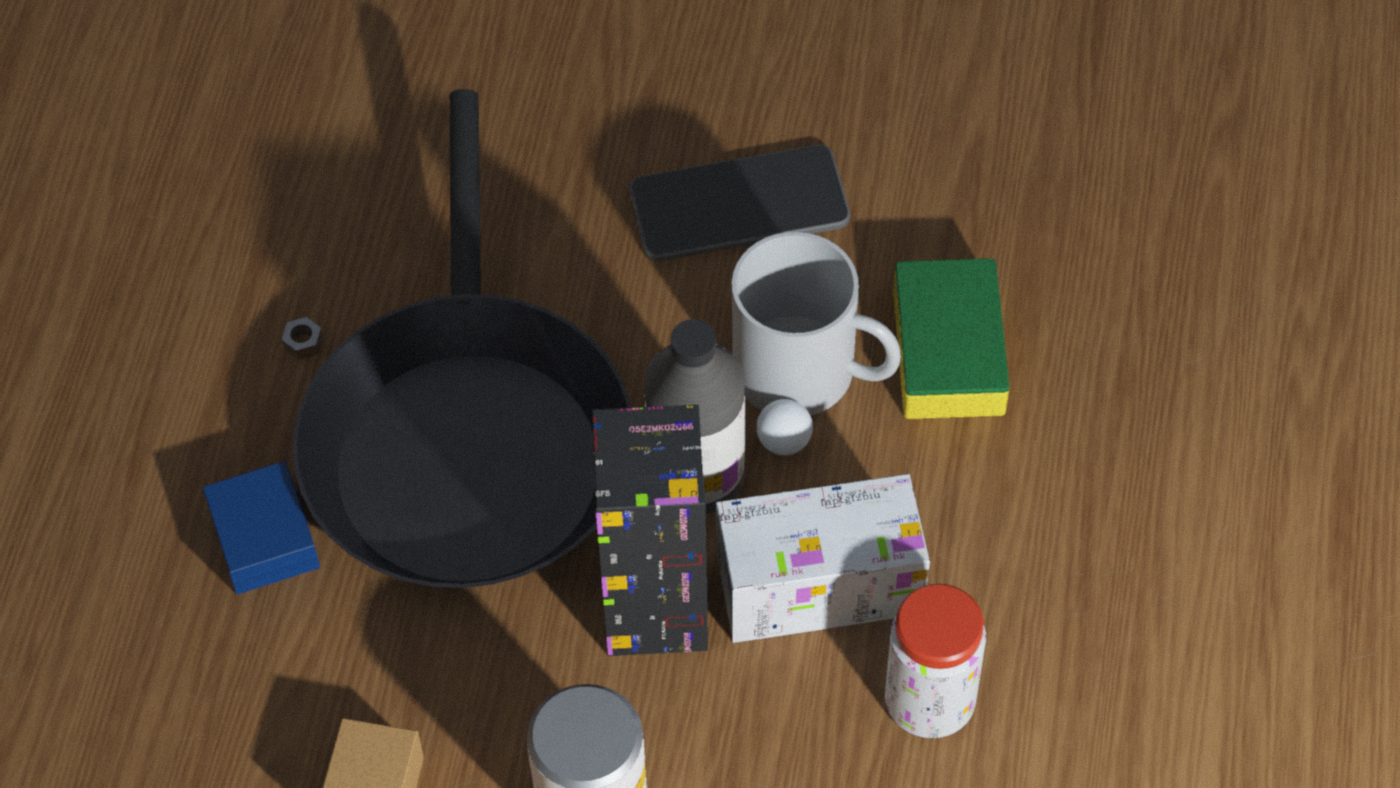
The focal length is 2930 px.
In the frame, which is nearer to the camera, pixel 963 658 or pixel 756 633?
pixel 963 658

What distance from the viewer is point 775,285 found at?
211.4 centimetres

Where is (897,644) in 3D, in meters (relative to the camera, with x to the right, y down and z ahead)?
(0.128, 0.163, 1.902)

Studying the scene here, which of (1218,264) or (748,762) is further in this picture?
(1218,264)

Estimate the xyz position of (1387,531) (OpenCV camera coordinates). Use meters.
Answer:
(0.483, 0.097, 2.056)

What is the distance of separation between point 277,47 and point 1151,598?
0.810m

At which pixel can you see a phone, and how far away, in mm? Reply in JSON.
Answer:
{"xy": [738, 202], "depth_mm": 2201}

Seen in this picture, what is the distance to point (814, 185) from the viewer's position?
7.245 feet

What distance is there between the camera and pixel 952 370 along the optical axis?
6.843ft

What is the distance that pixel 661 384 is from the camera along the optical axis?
1962 millimetres

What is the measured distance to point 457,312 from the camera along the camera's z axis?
2.119 m

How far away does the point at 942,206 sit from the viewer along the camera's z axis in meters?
2.207

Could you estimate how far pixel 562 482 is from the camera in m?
2.080

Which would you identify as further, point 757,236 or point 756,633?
point 757,236

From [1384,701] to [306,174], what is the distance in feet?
2.907

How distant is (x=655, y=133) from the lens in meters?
2.246

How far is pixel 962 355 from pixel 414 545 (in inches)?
16.24

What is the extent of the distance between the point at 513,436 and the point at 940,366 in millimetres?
310
